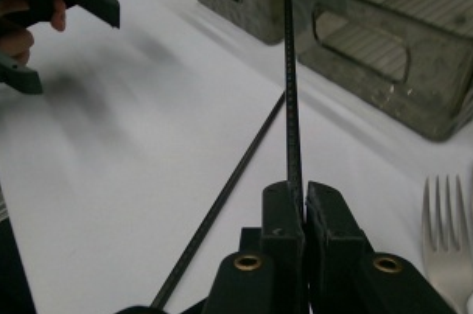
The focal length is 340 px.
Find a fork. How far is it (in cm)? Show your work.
Position in the image: (447, 240)
Edge pixels: (423, 251), (470, 245)
Span in pixels = √((470 − 423)² + (251 − 245)²) = 47 px
True span ≈ 2.4 cm
Depth = focal length × true span / span in pixels = 340 × 2.4 / 47 = 17.4 cm
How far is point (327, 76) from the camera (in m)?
0.28
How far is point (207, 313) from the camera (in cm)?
5.4
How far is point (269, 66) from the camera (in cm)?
30.5
